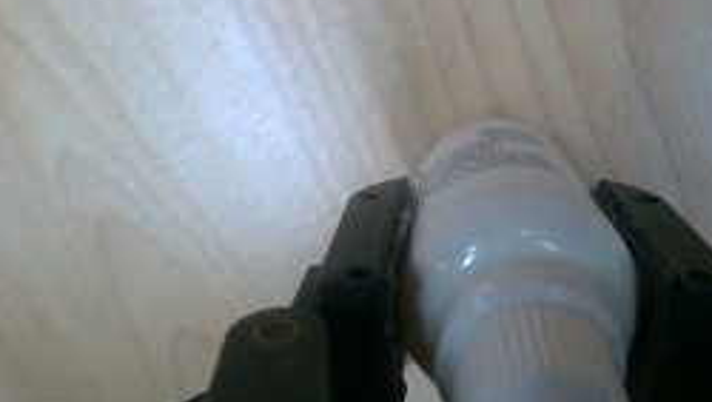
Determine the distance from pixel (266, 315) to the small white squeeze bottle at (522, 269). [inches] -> 1.2
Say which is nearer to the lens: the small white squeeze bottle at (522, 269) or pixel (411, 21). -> small white squeeze bottle at (522, 269)
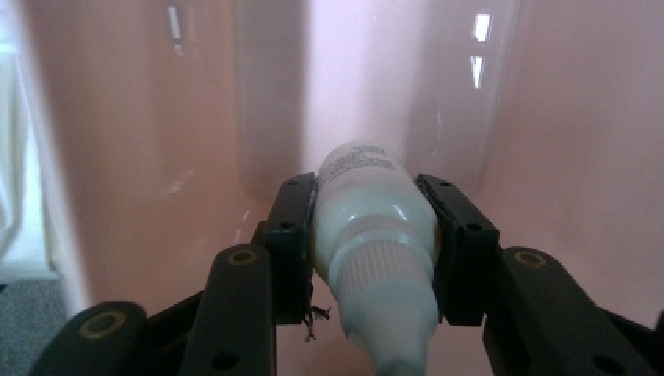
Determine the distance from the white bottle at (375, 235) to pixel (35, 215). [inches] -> 10.2
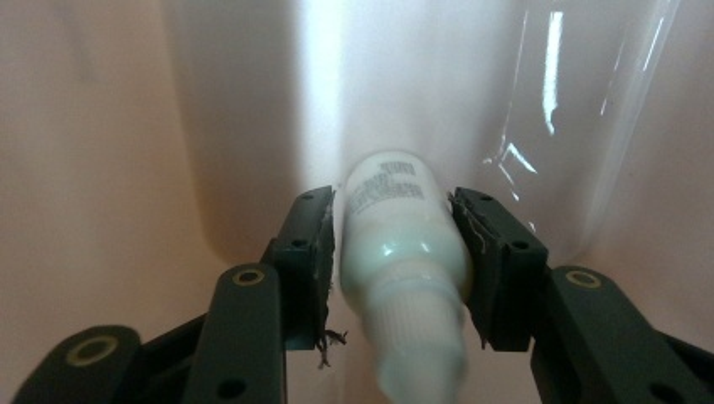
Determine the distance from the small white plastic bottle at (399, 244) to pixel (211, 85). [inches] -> 3.2
